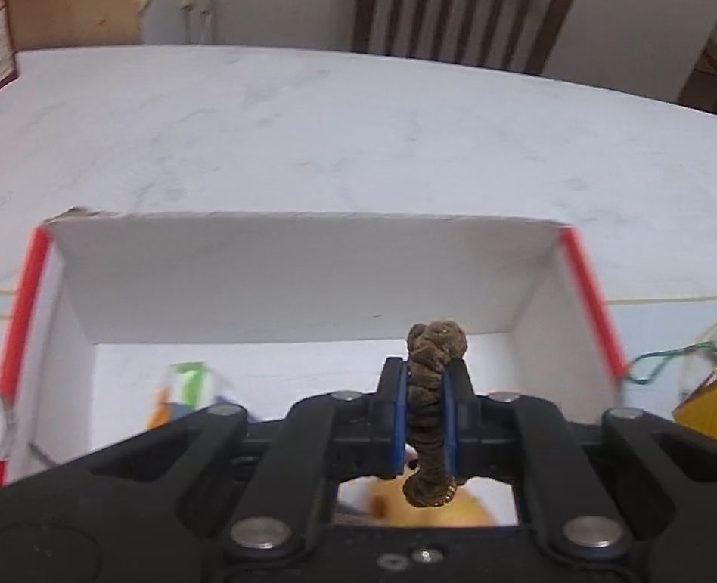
Q1. What's the distance between the point at [272, 158] and the point at [525, 166]? (Unit: inches) Reply in plain English.
A1. Close to 8.6 inches.

Q2. Give the depth of the point at [272, 158] relative to the camera. (Unit: inches) Reply in plain English.
A2. Roughly 17.2 inches from the viewpoint.

Q3. What is the depth value of the point at [631, 9]? (Unit: inches) Reply in plain English.
A3. Roughly 43.9 inches.

Q4. Which one's further back, the point at [164, 66] or the point at [299, 38]? Reply in plain English.
A4. The point at [299, 38] is further away.

